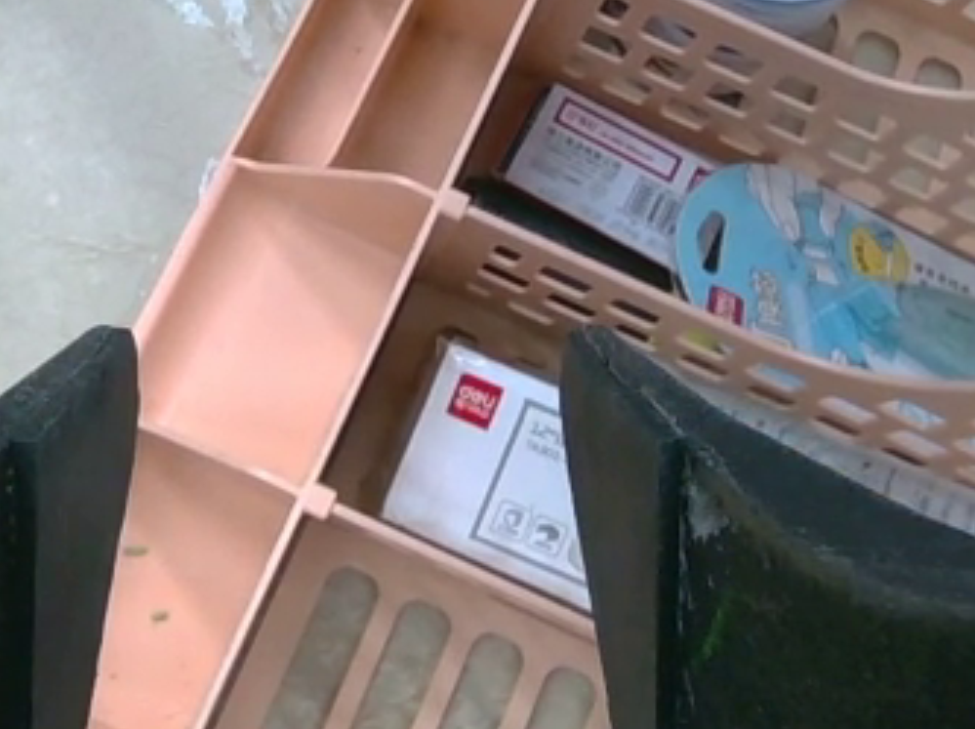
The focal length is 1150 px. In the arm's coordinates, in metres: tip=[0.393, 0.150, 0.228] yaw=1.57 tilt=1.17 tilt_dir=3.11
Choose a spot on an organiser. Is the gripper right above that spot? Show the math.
Organiser: pixel (346, 721)
Spot straight below the gripper: (312, 441)
Gap right in the image ≈ 0.014 m
Gap up in the image ≈ -0.073 m
Image right, in the arm's axes = (cos(yaw), sin(yaw)) = (cos(1.57), sin(1.57)) = (0.001, 1.000)
Image up, in the arm's axes = (-sin(yaw), cos(yaw)) = (-1.000, 0.001)
Move = gap right × image right + gap up × image up = 0.014 × (0.001, 1.000) + (-0.073) × (-1.000, 0.001) = (0.073, 0.014) m
Target = tip + move = (0.393, 0.150) + (0.073, 0.014) = (0.466, 0.164) m
Length of the move = √(0.073² + 0.014²) = 0.074 m
Lined up (within 0.02 m)? 0.074 ≥ 0.02, so no
